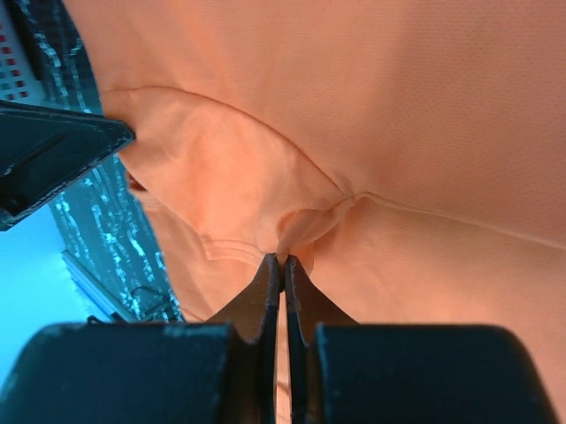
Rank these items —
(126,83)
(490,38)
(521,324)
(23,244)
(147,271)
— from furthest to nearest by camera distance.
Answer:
(23,244), (147,271), (126,83), (521,324), (490,38)

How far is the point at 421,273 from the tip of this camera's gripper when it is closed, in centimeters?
6.7

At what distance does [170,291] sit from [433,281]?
30.2 cm

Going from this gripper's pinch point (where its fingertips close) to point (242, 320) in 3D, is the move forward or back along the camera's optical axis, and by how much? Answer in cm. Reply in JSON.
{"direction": "back", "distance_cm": 7.1}

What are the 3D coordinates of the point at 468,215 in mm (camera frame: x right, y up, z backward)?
(71, 0, -135)

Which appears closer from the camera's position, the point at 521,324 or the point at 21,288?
the point at 521,324

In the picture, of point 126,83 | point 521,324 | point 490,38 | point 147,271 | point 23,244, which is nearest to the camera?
point 490,38

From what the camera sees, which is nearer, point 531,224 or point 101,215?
point 531,224

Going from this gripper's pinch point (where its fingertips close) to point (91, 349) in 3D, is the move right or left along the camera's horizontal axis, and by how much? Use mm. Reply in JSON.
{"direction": "left", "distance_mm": 17}

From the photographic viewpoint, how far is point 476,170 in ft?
0.409

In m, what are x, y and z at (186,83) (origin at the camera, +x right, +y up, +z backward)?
(-0.055, 0.072, -0.188)

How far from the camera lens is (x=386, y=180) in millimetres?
147

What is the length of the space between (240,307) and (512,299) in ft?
0.375

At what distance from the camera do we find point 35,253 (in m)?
0.673

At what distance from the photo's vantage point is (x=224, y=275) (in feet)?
0.851

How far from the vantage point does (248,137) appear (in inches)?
7.20

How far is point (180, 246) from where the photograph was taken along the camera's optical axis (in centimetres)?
28.7

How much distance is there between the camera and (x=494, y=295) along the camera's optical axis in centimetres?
14.2

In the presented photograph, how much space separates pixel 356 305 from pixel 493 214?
3.52 inches

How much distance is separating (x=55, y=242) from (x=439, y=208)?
2.517 ft

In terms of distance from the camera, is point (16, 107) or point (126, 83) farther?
point (126, 83)

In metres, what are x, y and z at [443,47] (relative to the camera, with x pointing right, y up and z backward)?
(0.052, 0.056, -0.115)

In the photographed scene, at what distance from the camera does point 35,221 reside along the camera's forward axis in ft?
2.126

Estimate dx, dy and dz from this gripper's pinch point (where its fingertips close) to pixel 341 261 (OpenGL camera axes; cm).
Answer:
(3.1, -0.5, -3.6)

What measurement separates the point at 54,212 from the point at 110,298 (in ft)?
0.580

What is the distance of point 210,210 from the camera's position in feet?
0.734

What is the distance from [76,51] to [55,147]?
14.9cm
